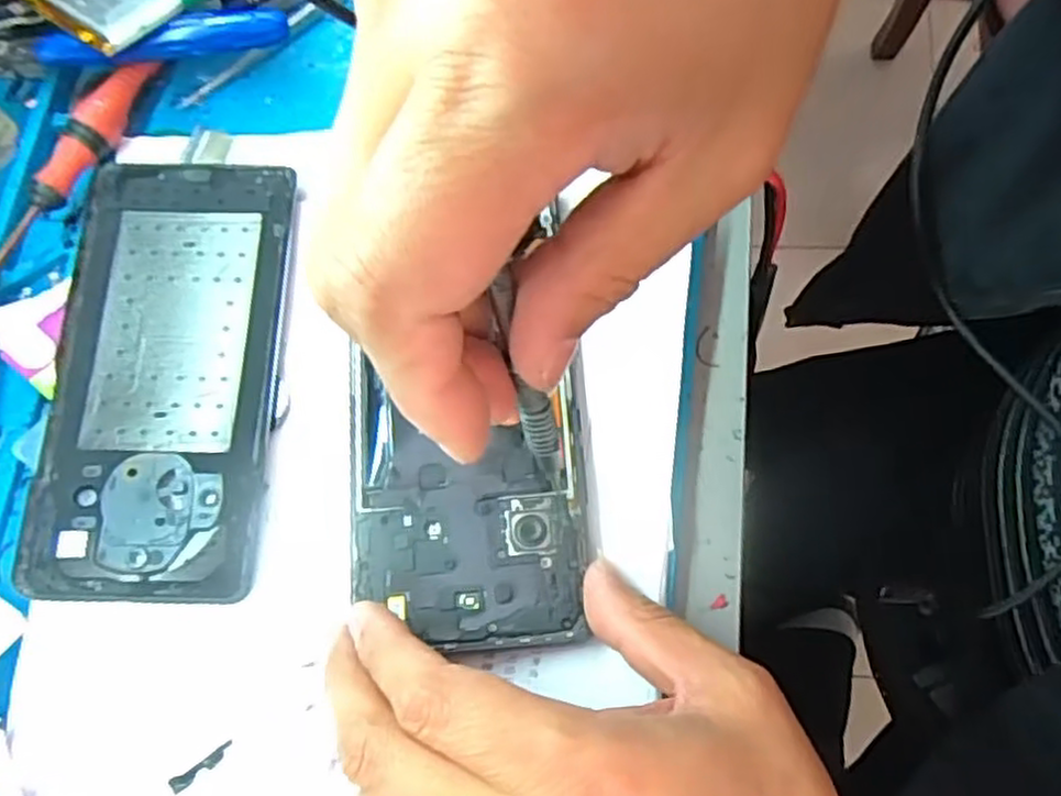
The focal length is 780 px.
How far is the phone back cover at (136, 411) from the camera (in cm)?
27.0
